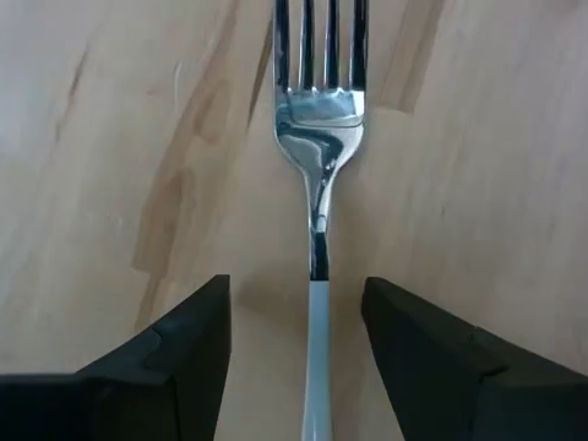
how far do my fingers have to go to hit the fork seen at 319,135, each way 0.4 centimeters right, then 4.2 centimeters up, then 1.1 centimeters forward
